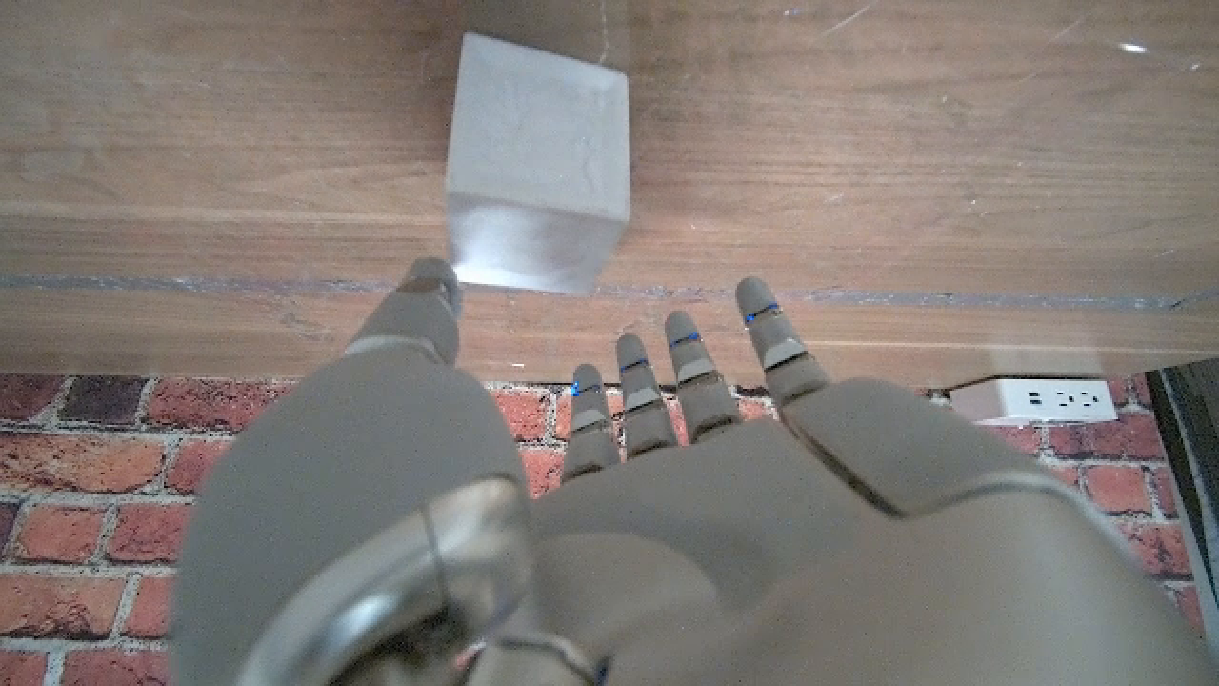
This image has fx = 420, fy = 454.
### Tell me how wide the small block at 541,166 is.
Approx. 5.2 centimetres

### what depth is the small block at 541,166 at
Approx. 12.3 centimetres

